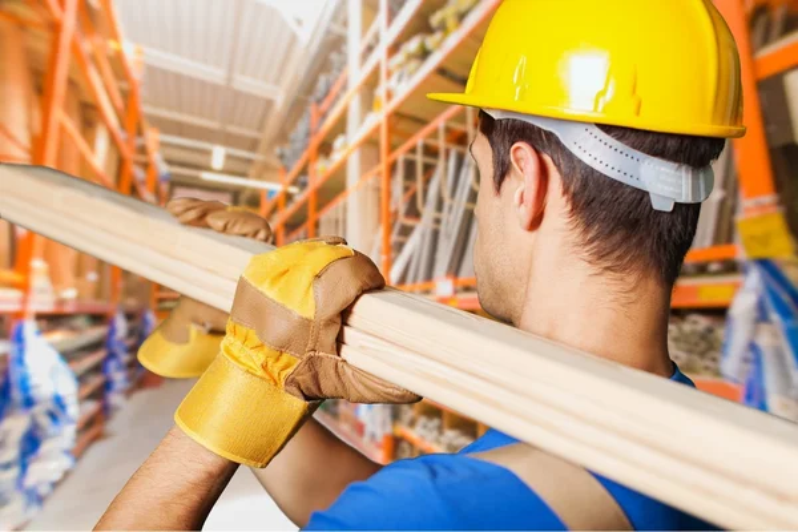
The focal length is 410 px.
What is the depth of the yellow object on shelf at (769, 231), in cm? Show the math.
Opposite edges: (737, 235), (791, 235)
Real size ≈ 16.3 cm
Apparent size = 791 − 737 = 54 px
Depth = focal length × real size ÷ apparent size = 410 × 16.3 ÷ 54 = 123.8 cm
